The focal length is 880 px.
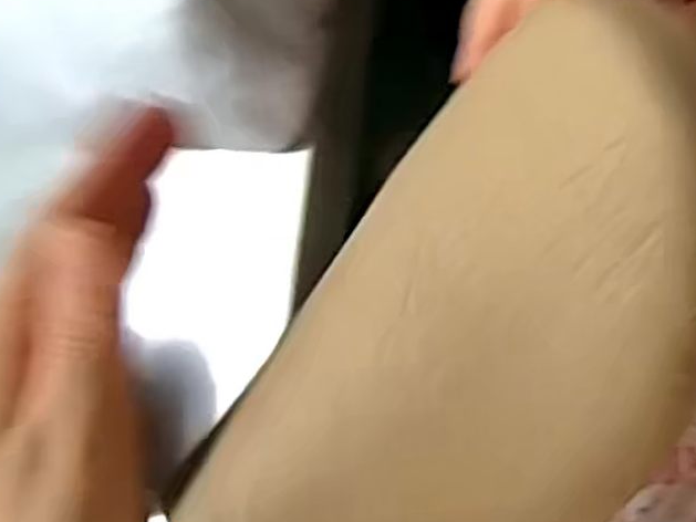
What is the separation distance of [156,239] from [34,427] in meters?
0.186

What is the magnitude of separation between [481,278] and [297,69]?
0.765ft

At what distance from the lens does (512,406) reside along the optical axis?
0.224 m

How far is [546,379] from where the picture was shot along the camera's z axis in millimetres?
219

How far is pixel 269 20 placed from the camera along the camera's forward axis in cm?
40.7

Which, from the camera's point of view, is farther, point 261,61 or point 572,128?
point 261,61

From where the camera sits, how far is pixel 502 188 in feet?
0.730

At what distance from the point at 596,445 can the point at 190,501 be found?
111 mm

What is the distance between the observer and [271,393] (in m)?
0.252

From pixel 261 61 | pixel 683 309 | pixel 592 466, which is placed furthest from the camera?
pixel 261 61

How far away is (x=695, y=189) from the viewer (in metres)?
0.196

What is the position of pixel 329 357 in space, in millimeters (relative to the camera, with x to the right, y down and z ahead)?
(-4, 26, 243)

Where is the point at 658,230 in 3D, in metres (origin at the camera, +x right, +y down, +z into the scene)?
(0.074, -0.007, 0.201)

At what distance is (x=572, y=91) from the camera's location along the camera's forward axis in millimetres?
211

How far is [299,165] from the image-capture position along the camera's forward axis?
0.473 m

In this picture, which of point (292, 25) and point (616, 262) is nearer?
point (616, 262)

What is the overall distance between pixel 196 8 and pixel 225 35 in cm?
1.7

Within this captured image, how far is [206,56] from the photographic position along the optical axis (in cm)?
39.3

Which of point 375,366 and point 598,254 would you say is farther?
point 375,366

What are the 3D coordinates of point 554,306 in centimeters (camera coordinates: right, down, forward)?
(5.2, 1.1, 21.5)

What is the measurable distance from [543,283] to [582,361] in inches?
0.85

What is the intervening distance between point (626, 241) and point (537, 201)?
2.5 centimetres

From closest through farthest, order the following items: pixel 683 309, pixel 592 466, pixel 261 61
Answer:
pixel 683 309, pixel 592 466, pixel 261 61
